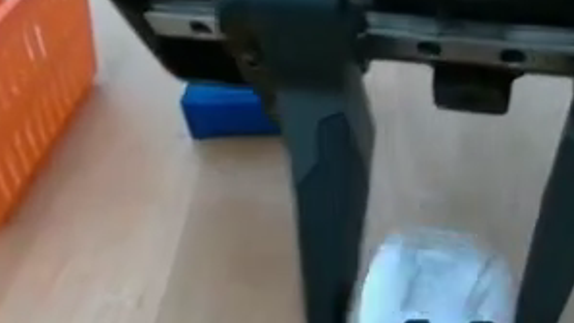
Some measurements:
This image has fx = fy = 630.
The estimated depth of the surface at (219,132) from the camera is 23.2cm.
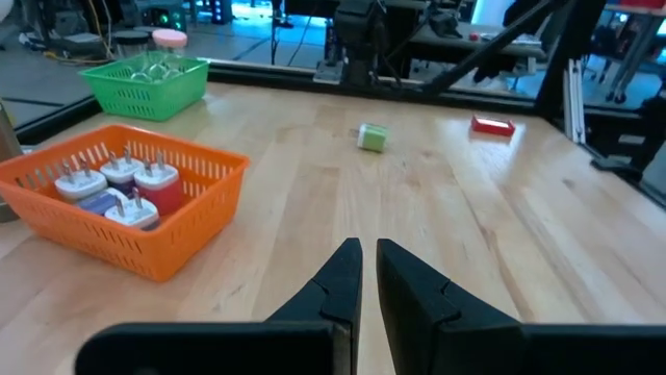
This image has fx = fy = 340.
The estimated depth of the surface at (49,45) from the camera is 341.1cm.
